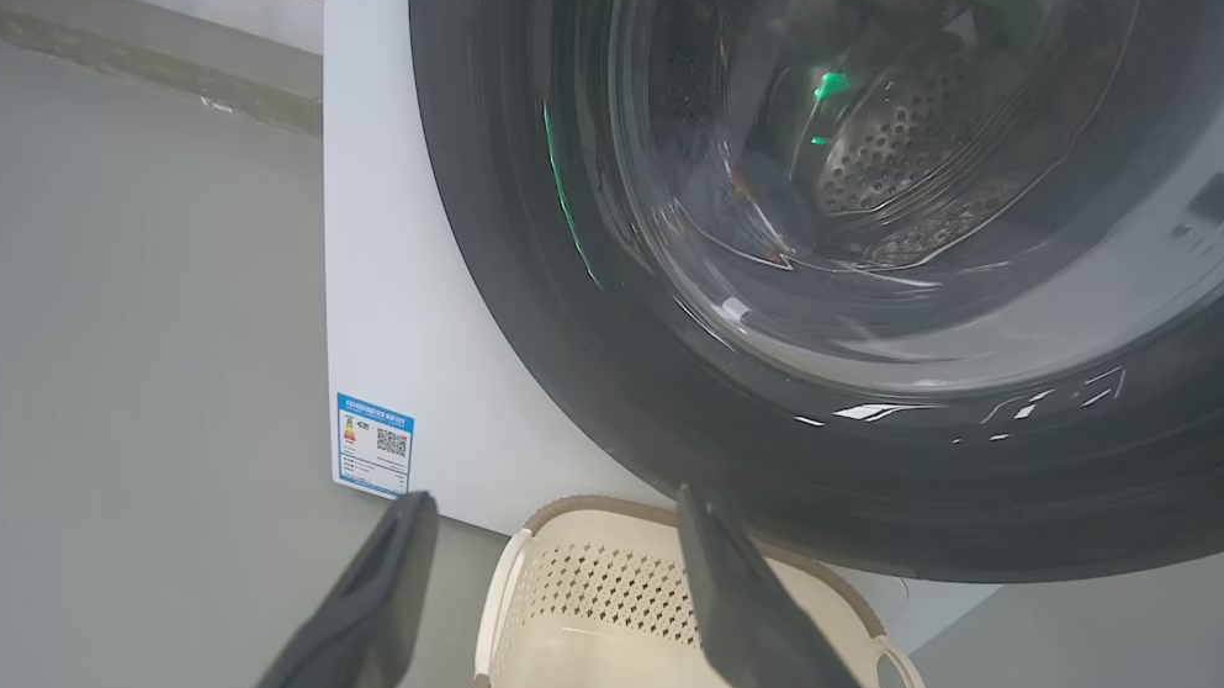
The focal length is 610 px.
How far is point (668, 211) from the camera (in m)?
0.35
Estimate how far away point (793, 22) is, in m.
0.29
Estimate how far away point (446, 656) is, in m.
0.46
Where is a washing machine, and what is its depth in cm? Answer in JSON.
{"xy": [637, 303], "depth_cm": 35.2}
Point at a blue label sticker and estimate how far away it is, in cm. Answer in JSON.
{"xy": [374, 433], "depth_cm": 48.5}
